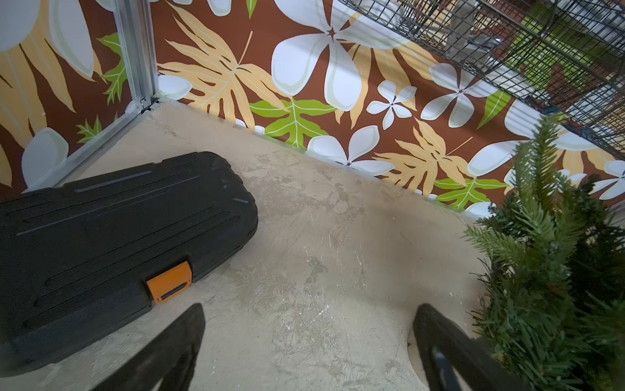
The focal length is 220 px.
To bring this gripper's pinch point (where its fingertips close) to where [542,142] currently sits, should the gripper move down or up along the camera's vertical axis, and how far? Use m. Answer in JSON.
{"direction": "up", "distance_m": 0.092}

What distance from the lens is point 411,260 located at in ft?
1.389

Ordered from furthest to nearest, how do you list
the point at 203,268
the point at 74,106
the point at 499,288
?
1. the point at 74,106
2. the point at 203,268
3. the point at 499,288

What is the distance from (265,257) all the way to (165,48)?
414 millimetres

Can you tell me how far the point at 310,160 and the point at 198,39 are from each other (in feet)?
0.980

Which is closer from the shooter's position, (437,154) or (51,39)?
(51,39)

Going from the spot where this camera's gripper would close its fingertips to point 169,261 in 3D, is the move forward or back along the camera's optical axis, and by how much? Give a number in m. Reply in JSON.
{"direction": "forward", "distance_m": 0.118}

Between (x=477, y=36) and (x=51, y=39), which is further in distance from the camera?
(x=51, y=39)

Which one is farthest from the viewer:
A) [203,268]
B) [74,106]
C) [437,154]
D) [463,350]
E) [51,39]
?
[437,154]

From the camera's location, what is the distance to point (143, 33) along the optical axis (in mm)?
385

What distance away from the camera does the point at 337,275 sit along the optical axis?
34.6cm

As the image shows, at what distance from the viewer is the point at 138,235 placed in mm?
215

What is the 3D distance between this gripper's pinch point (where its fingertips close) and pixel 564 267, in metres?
0.180

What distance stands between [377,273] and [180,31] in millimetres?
533

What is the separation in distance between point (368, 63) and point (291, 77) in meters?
0.149

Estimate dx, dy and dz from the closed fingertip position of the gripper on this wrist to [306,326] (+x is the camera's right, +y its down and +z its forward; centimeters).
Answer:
(-0.6, 11.1, 19.0)

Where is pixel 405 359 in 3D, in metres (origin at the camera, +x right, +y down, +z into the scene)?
(0.132, 0.217, 0.306)

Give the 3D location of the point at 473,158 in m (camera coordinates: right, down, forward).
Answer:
(0.392, -0.080, 0.529)

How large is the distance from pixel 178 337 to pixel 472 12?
1.116 ft

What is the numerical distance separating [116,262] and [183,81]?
38.8cm

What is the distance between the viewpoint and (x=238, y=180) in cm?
30.5

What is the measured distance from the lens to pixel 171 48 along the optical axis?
41.3 centimetres

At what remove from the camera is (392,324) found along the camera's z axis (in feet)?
1.083

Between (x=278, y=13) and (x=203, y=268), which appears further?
(x=278, y=13)

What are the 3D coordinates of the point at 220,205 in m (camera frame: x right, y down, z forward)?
(-0.111, 0.013, 0.269)

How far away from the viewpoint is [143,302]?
0.204 metres

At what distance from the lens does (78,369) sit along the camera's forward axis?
195 millimetres
